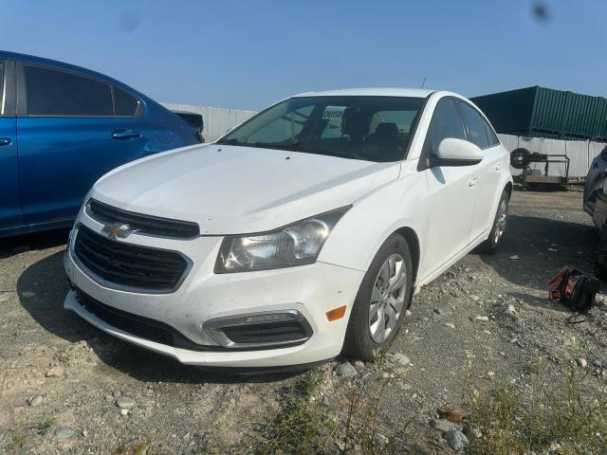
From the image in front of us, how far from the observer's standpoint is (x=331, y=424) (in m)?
2.11

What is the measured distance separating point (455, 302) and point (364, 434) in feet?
6.30

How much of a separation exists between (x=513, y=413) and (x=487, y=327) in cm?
111

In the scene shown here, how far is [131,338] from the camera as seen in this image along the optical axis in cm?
237

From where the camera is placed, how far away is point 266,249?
2.23 m

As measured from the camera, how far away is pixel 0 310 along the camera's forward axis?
3.11 metres

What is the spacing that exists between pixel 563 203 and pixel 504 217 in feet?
19.0

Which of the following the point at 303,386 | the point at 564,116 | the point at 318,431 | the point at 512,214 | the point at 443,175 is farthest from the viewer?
the point at 564,116

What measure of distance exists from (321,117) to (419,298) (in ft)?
5.12

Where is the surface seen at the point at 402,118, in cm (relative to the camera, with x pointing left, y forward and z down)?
(-68, 339, -75)

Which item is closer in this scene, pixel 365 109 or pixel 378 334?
pixel 378 334

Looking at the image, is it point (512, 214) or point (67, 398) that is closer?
point (67, 398)

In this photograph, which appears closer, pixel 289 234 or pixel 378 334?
pixel 289 234

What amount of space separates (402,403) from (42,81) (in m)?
3.58

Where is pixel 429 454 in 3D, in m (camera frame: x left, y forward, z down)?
(-0.52, 2.04, 0.94)

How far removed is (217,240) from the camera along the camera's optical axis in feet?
7.23

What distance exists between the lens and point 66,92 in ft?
13.3

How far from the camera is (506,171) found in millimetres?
5016

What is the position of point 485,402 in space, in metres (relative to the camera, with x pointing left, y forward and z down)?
(-0.87, 2.38, 0.84)

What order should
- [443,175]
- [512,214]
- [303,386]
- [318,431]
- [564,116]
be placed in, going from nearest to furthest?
[318,431] → [303,386] → [443,175] → [512,214] → [564,116]

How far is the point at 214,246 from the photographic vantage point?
7.21 ft

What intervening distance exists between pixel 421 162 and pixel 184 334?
1778 mm

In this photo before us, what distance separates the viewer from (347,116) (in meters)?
3.61
